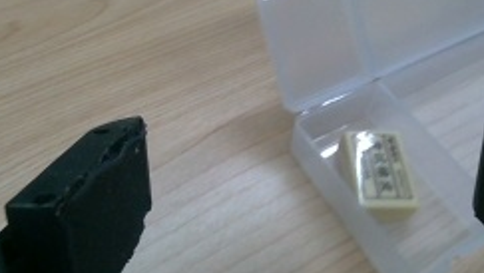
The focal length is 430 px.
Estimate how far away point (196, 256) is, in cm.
14.5
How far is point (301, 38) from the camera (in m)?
0.157
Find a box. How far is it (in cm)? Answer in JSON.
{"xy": [447, 22], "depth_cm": 19.5}
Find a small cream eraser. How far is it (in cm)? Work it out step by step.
Pixel: (373, 162)
Edge pixels: (364, 131), (389, 220)
Size in the image = √((389 − 364)² + (220 − 131)²) = 92 px
Physical size ≈ 3.4 cm
Depth = focal length × physical size / size in the image = 430 × 3.4 / 92 = 15.9 cm
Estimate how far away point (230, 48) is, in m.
0.206
